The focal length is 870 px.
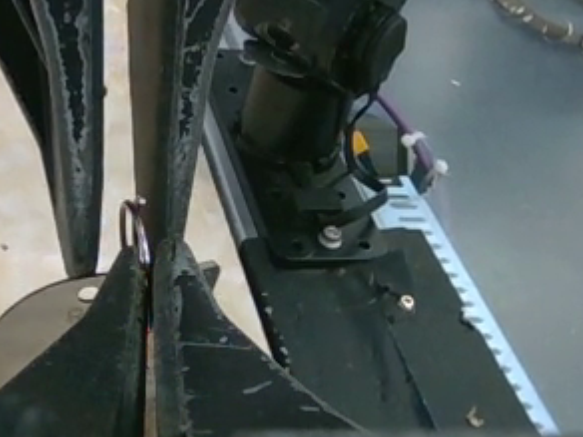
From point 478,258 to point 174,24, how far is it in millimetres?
418

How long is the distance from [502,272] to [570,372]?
7.0cm

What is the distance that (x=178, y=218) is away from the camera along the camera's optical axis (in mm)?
147

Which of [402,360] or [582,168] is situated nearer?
[402,360]

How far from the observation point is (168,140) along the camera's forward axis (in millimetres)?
142

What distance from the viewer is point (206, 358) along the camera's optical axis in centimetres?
9.6

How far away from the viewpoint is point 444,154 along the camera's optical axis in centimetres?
60.4

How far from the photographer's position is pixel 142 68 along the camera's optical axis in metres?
0.154

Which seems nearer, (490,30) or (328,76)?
(328,76)

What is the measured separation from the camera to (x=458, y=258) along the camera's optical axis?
523 mm

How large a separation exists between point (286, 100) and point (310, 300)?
11.3 centimetres

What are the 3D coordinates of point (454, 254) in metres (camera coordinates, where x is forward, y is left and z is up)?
(0.524, -0.091, -0.020)

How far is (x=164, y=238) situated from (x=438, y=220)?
41.5 cm

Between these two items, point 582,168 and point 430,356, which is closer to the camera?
point 430,356

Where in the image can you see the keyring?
[130, 218]

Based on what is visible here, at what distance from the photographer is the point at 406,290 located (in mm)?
486

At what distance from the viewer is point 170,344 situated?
0.101m

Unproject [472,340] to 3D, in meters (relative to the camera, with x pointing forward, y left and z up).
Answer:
(0.475, -0.091, -0.062)
